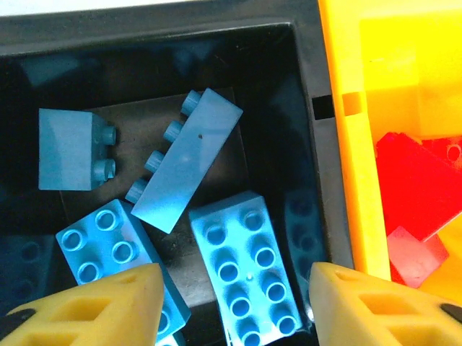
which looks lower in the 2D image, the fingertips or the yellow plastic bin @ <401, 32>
the fingertips
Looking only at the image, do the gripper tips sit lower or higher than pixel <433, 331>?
higher
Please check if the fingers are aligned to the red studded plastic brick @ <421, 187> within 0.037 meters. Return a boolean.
false
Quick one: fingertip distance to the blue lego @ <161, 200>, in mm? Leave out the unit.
48
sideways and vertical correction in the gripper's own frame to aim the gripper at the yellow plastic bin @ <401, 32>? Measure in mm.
65 to the right, 74 up
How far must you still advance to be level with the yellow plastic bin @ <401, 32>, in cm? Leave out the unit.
5.5
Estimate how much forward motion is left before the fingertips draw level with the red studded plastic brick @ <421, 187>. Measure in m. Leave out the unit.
0.038
